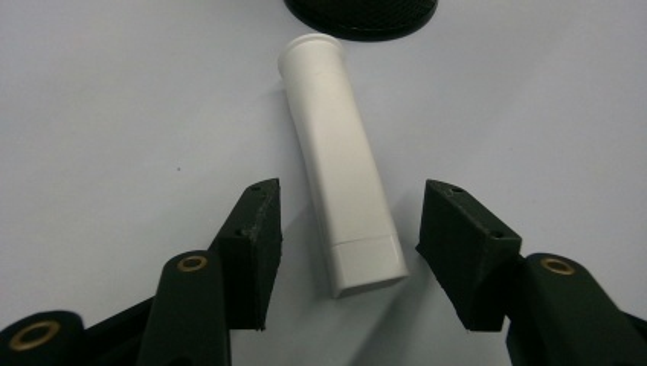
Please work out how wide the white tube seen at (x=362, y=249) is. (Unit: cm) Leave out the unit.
2.2

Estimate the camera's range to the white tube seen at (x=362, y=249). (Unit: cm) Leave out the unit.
9.4

